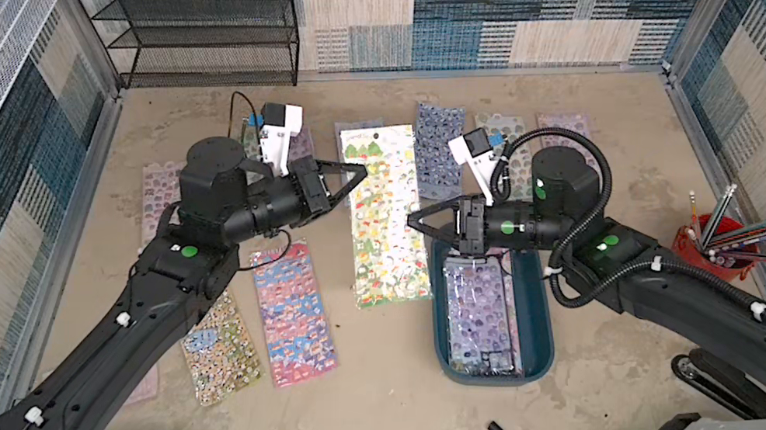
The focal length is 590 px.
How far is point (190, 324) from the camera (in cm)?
55.6
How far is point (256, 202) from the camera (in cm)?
64.5
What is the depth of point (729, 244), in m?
0.878
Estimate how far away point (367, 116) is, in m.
1.165
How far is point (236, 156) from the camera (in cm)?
59.3
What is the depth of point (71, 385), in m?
0.455
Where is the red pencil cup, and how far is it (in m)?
(735, 244), 0.870 m
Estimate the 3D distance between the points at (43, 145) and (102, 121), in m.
0.208
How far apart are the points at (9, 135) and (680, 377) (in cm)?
106.8
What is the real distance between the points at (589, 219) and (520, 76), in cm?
65.6
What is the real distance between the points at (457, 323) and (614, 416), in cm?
24.4
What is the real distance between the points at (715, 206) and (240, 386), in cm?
74.6
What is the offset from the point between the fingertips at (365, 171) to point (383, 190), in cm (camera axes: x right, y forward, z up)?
2.2, 1.4, -2.5
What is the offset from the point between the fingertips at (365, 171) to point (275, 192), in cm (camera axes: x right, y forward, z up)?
-9.9, -7.6, -1.8
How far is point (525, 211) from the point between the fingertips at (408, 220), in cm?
14.7
